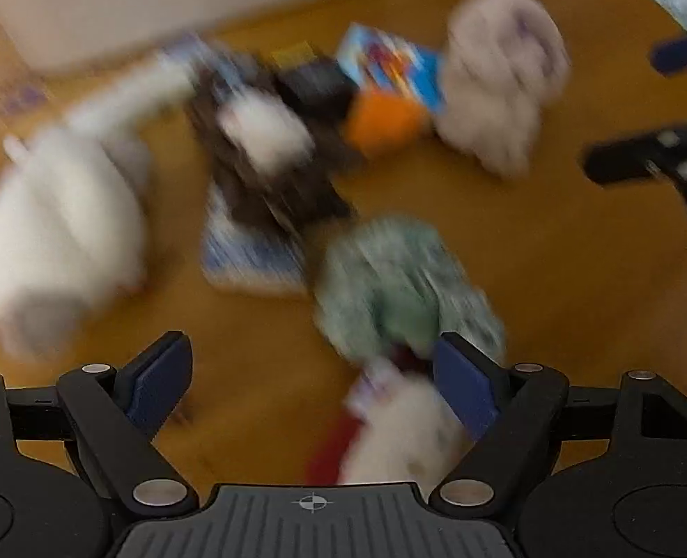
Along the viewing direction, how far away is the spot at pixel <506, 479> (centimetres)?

6 centimetres or so.

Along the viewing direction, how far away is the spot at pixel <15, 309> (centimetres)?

14 centimetres or so.

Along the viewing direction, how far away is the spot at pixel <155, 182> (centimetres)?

21 centimetres or so.

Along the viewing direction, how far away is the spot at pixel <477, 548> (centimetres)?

5 centimetres or so.

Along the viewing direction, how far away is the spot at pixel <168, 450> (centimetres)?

17 centimetres or so.

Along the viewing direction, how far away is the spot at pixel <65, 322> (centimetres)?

16 centimetres or so.

